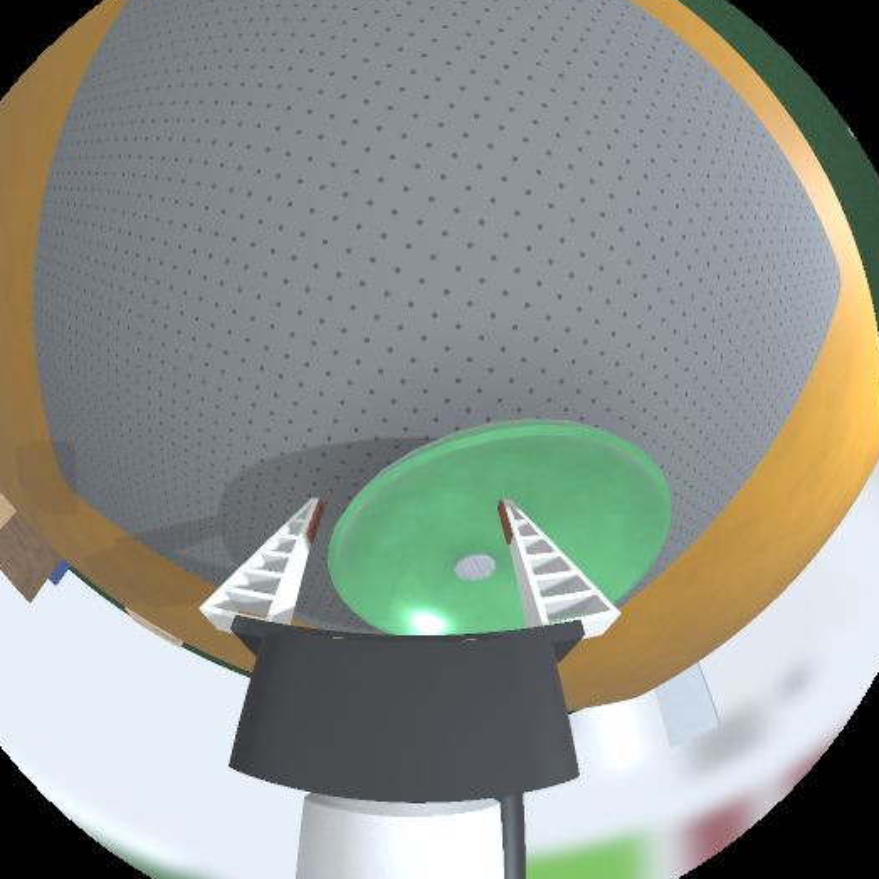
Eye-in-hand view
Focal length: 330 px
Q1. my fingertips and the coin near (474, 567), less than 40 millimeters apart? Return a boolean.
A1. false

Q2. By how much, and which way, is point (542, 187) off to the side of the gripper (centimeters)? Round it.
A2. right 4 centimeters

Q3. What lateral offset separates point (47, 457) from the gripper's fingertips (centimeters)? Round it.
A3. left 34 centimeters

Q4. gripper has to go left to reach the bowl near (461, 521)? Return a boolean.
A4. false

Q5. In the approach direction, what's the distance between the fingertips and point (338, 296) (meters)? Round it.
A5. ~0.01 meters

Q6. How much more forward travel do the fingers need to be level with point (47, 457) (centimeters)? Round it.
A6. ~2 centimeters

